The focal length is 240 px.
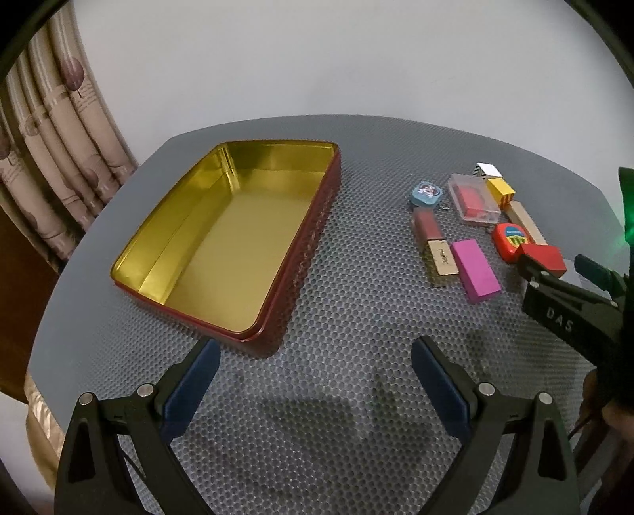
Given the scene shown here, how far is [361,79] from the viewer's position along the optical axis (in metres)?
0.38

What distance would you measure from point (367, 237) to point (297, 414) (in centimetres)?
18.2

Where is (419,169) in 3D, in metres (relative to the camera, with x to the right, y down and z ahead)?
(0.150, -0.142, 0.312)

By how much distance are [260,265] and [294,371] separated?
0.375 feet

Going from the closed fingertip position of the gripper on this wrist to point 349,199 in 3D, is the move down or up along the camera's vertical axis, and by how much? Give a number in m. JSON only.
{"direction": "up", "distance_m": 0.116}

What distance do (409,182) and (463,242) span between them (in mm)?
127

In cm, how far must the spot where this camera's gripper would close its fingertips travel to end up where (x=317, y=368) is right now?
6.5

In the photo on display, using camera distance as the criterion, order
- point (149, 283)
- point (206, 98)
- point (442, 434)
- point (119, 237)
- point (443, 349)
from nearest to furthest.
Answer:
point (442, 434), point (443, 349), point (149, 283), point (119, 237), point (206, 98)

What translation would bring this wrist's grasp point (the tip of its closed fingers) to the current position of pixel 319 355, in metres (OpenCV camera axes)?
(0.002, 0.035, 0.054)

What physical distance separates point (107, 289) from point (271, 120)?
0.47m

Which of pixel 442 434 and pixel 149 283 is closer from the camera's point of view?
pixel 442 434

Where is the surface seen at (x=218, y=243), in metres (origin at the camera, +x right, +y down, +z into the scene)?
(-0.116, -0.027, 0.272)

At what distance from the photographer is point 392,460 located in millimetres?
128

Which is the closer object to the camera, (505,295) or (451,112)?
(505,295)

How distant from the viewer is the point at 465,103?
328mm

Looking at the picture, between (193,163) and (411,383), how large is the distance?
511 mm

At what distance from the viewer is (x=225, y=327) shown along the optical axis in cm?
21.2

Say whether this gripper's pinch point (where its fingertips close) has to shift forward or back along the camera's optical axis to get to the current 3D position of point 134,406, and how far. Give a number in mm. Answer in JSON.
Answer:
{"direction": "back", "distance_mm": 80}

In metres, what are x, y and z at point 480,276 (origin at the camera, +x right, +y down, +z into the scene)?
(0.150, 0.009, 0.187)

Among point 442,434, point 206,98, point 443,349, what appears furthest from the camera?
point 206,98

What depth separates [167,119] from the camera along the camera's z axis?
1.719 ft

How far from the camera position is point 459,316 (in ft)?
0.60

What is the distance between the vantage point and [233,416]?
16.0 cm

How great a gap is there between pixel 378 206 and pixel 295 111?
36.3 centimetres

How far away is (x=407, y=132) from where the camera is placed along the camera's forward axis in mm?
383

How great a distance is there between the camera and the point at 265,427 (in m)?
0.15
